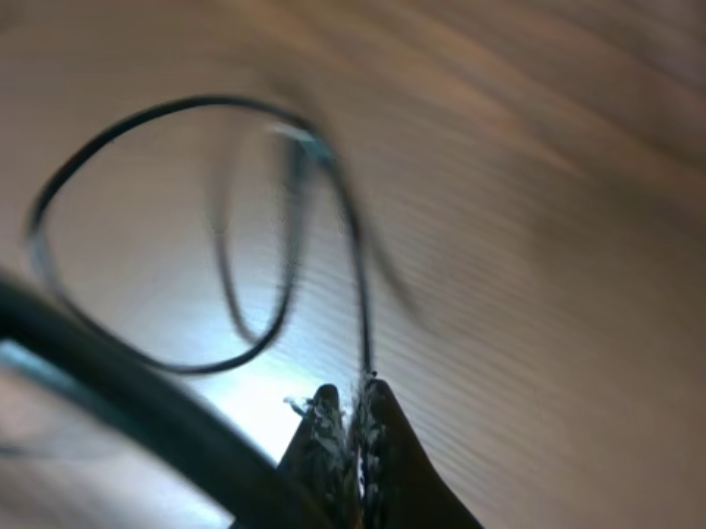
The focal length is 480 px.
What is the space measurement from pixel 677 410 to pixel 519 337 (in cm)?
6.5

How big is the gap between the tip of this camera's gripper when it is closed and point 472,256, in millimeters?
123

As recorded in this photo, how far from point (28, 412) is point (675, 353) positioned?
30.4 centimetres

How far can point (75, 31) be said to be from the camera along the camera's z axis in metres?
0.230

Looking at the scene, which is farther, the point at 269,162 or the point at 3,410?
the point at 3,410

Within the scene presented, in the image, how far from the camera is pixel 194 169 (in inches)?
8.69

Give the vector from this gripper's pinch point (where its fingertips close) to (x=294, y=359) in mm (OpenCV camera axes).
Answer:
(-24, 8, 121)

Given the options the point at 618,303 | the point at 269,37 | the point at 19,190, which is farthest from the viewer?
the point at 19,190

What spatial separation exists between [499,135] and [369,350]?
0.345 feet

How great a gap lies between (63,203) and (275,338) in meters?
0.129

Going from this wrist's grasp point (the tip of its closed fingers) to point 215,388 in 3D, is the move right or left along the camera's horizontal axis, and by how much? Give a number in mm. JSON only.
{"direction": "left", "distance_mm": 62}

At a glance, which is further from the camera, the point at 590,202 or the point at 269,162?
the point at 269,162

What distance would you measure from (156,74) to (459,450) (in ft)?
0.720

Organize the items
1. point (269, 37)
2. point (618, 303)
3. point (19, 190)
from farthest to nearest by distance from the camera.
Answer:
point (19, 190) > point (269, 37) > point (618, 303)

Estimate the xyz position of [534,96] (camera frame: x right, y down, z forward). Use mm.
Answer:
(73, -68, 193)

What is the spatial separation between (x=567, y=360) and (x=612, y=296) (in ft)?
0.103

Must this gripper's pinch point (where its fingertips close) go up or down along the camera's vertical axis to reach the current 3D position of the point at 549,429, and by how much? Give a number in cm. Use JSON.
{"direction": "down", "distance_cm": 3.3}

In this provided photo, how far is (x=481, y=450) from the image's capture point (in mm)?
202

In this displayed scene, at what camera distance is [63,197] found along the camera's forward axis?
23.5 centimetres

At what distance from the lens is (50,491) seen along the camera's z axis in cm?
24.3

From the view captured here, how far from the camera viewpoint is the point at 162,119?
0.223 meters

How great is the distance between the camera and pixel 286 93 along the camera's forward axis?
0.694ft

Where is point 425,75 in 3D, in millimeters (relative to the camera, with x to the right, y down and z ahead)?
(30, -79, 200)

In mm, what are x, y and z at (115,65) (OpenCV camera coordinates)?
(-115, -97, 226)

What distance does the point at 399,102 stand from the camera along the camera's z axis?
20.3cm

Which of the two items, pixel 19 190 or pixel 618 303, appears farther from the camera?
pixel 19 190

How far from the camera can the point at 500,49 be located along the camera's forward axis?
7.65 inches
